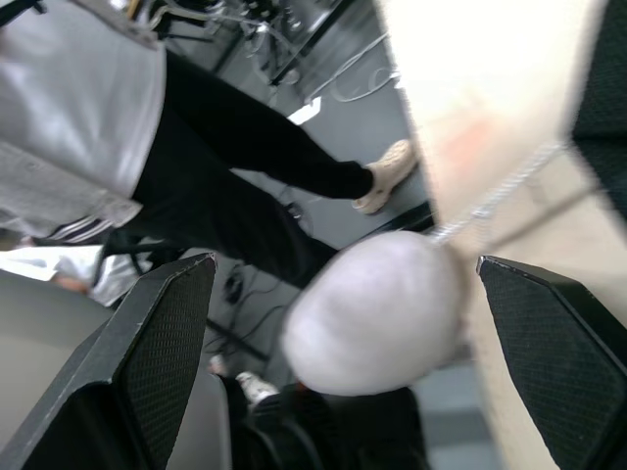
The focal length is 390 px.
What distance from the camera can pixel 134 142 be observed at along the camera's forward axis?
1.744 feet

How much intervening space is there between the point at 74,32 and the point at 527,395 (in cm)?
60.4

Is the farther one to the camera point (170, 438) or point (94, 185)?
point (94, 185)

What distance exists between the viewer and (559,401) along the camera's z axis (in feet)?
0.237

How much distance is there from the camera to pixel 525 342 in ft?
0.274

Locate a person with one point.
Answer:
(226, 158)

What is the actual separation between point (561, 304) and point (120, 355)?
7.7 cm

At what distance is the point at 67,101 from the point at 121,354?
0.533m

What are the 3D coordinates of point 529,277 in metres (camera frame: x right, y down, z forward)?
(0.045, 0.009, 0.080)

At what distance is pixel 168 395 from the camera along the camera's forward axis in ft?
0.235

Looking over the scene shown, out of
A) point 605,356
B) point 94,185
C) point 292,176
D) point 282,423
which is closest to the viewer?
point 605,356

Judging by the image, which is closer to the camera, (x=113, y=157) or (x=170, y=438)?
(x=170, y=438)

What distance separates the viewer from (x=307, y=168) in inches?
34.32

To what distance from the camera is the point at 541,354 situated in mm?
78

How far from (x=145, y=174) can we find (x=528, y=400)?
55.8cm

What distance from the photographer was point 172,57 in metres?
0.629

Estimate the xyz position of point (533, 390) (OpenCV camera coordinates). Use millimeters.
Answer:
(46, 33, 80)

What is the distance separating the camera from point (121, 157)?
52.2 cm
